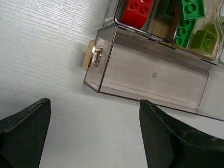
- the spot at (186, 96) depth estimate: 35.9 centimetres
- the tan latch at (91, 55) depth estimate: 23.6 centimetres
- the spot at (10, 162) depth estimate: 8.5 centimetres
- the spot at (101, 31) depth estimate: 26.4 centimetres
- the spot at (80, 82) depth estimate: 28.2 centimetres
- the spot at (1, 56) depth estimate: 23.8 centimetres
